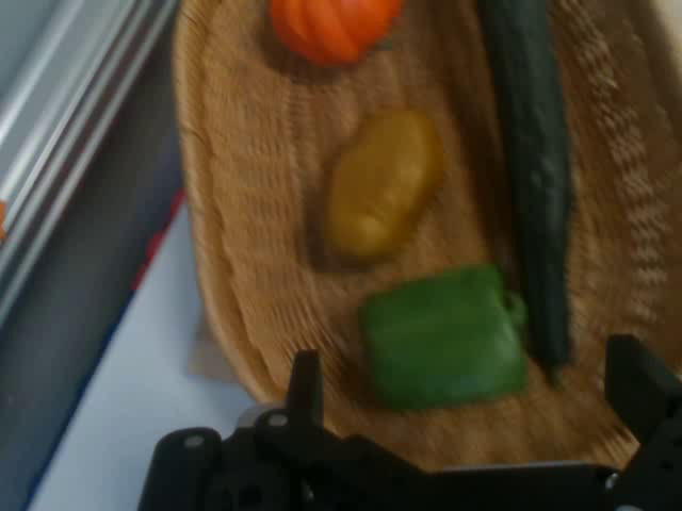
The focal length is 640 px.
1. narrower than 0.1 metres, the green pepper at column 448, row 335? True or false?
True
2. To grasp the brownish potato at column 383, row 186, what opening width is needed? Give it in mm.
54 millimetres
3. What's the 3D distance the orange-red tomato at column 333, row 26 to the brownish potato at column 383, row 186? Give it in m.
0.106 metres
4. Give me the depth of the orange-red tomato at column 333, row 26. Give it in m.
0.365 metres
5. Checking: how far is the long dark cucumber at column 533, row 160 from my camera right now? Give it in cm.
33.0 centimetres
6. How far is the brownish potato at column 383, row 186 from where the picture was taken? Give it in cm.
32.5 centimetres
